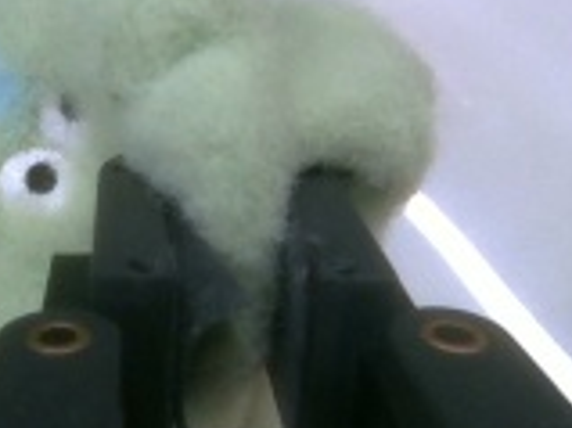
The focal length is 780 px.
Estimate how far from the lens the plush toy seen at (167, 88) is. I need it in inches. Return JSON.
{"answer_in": 3.2}
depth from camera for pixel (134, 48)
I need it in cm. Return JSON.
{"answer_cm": 8.2}
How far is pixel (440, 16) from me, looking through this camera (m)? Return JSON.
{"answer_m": 0.283}
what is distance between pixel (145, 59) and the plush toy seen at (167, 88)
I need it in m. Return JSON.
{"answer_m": 0.004}
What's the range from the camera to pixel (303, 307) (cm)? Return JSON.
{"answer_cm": 7.7}
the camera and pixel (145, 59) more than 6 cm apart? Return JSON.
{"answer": true}
